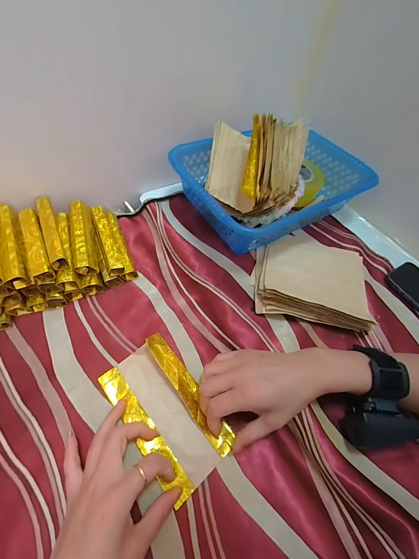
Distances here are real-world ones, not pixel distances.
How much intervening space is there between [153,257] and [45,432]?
10.11 inches

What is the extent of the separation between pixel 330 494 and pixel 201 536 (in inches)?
5.30

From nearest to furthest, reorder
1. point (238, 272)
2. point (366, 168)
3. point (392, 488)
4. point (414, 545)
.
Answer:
point (414, 545) → point (392, 488) → point (238, 272) → point (366, 168)

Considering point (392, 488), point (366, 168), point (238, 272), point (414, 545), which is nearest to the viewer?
point (414, 545)

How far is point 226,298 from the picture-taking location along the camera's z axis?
13.52 inches

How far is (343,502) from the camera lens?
0.239m

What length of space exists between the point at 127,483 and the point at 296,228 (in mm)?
417

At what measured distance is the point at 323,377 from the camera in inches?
9.95

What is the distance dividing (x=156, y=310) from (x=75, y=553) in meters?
0.226

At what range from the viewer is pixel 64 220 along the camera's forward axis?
0.360 metres

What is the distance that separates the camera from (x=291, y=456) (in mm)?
262

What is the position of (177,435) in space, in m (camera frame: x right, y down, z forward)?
(-0.035, 0.169, 0.260)

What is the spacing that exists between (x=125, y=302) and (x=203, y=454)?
208mm

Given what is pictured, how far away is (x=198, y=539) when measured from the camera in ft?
0.713

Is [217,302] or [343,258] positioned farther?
[343,258]

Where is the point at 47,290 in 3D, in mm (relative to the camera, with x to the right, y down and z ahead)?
(-214, 15, 317)

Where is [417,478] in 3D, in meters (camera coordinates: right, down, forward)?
(0.217, 0.207, 0.250)

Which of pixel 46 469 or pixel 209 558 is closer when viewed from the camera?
pixel 209 558

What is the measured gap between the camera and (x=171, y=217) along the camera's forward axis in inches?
16.83

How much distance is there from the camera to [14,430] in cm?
25.0

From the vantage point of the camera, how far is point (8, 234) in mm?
304

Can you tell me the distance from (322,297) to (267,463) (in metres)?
0.218

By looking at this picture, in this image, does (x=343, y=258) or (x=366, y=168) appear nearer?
(x=343, y=258)
